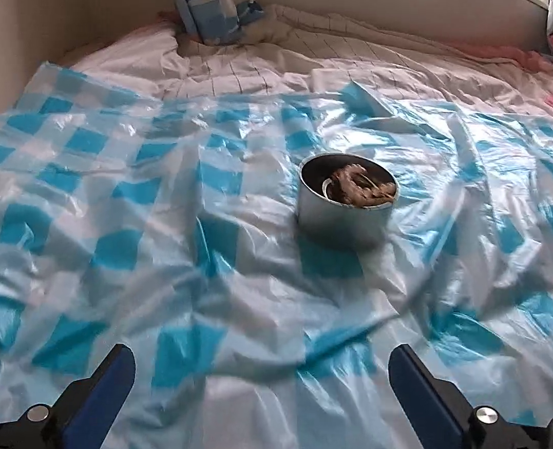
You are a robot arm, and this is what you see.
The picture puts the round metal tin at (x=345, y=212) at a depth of 0.26 meters.
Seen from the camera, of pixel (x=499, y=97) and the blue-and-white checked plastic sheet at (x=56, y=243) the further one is pixel (x=499, y=97).
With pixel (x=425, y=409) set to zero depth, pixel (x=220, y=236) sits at 0.20 meters.
